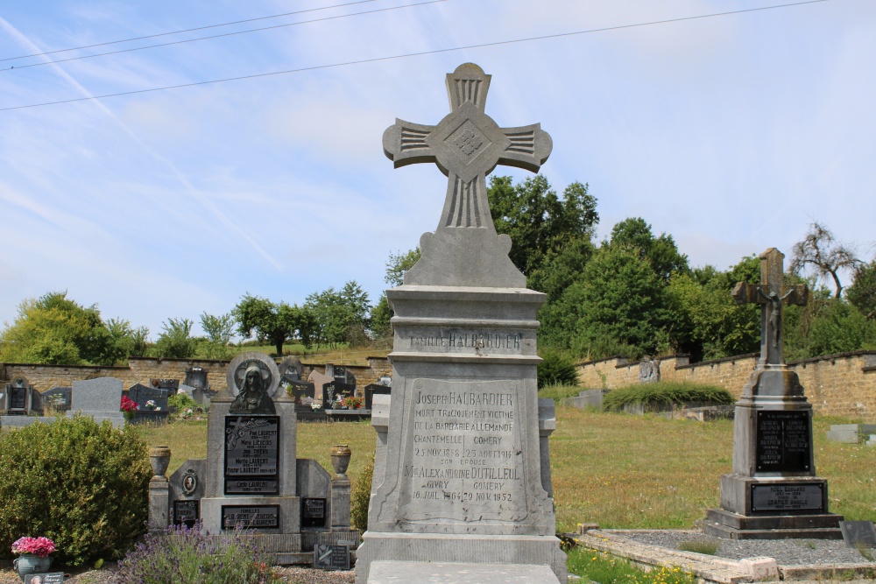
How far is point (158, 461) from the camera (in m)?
7.50
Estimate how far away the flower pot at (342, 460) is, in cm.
776.6
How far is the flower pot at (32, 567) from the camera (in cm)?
673.0
